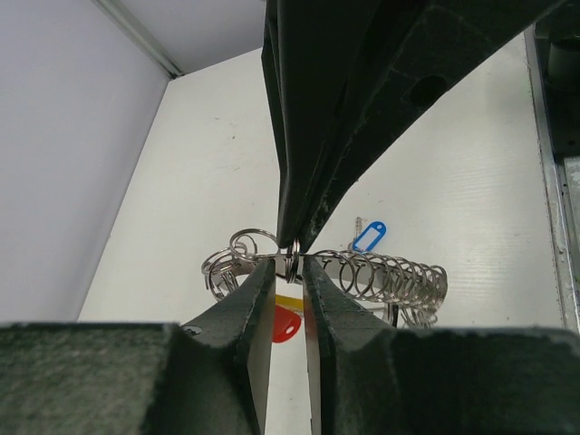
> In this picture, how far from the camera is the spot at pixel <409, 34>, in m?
About 0.071m.
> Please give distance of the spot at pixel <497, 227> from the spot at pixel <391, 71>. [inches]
About 13.5in.
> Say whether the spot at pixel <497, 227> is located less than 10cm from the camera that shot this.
No.
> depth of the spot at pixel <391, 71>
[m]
About 0.079m.
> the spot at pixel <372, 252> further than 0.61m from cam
No.
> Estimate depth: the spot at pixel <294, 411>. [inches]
About 14.9in.
